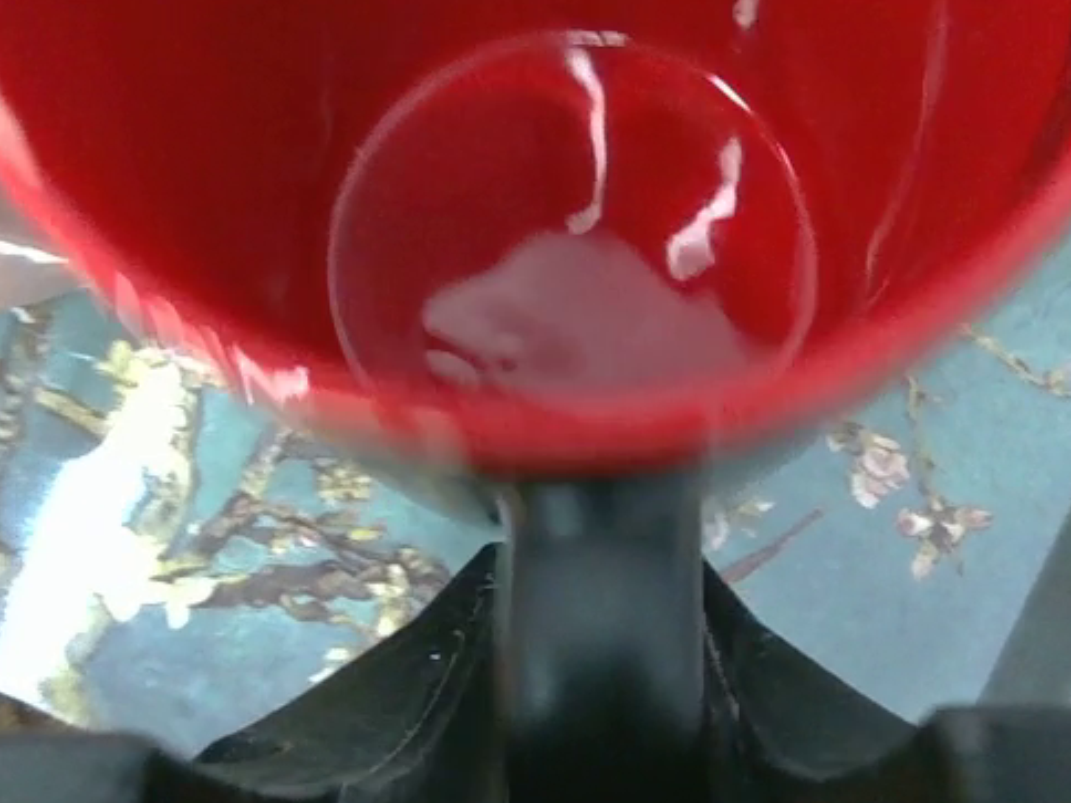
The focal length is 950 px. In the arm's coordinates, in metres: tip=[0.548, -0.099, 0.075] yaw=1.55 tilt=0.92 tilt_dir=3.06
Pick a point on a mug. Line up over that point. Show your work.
Mug: at (556, 200)
Where the gripper would land: (552, 573)
Gap right in the image ≈ 0.001 m
Gap up in the image ≈ 0.061 m
Image right, in the arm's axes = (cos(yaw), sin(yaw)) = (cos(1.55), sin(1.55)) = (0.021, 1.000)
Image up, in the arm's axes = (-sin(yaw), cos(yaw)) = (-1.000, 0.021)
Move = gap right × image right + gap up × image up = 0.001 × (0.021, 1.000) + 0.061 × (-1.000, 0.021) = (-0.061, 0.002) m
New position = tip + move = (0.548, -0.099) + (-0.061, 0.002) = (0.487, -0.097) m
Distance to move = √((-0.061)² + 0.002²) = 0.061 m
Already lined up (within 0.02 m)? 0.061 ≥ 0.02, so no
